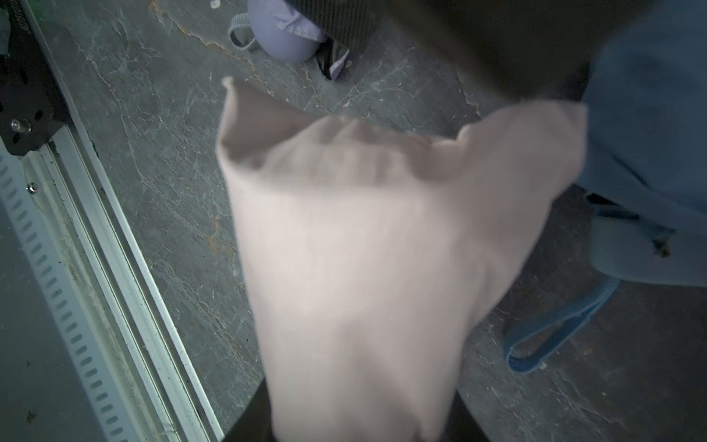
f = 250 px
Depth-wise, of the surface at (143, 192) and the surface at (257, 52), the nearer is the surface at (257, 52).
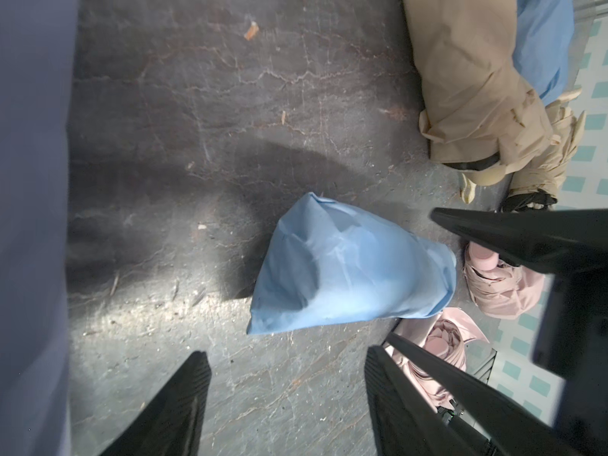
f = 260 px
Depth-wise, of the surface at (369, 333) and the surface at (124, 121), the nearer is the surface at (124, 121).
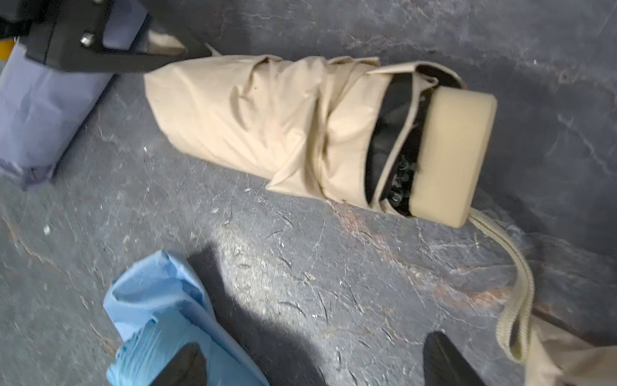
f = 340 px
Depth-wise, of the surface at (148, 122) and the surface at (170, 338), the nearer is the surface at (170, 338).
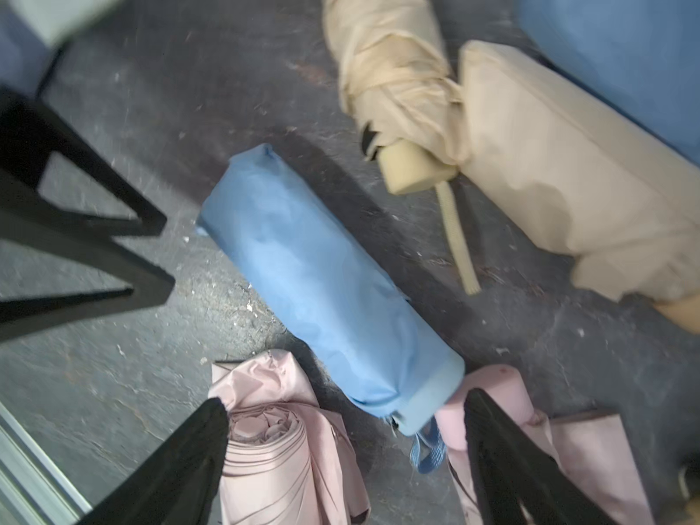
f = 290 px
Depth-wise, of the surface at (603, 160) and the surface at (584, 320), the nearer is the surface at (603, 160).
